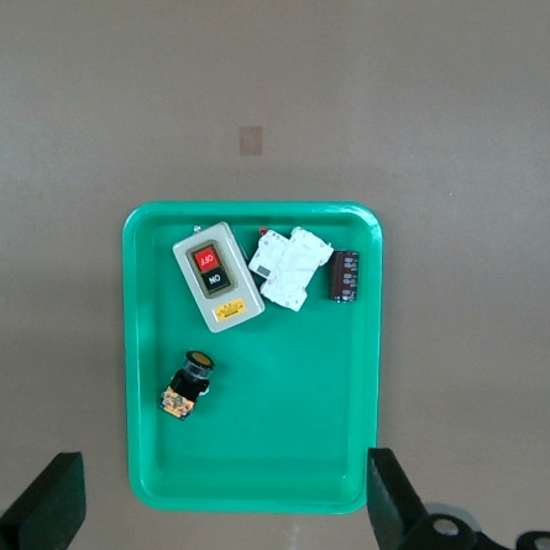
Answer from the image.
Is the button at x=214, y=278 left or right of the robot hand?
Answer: left
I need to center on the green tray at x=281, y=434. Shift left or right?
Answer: right
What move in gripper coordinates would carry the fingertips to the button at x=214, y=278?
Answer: 1.3 inches to the left, 1.4 inches up, 11.9 inches forward
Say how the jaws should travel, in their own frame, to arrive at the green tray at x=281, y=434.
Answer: 1.4 inches to the right, 5.6 inches down, 14.0 inches forward
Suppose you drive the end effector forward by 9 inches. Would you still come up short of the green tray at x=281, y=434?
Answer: yes
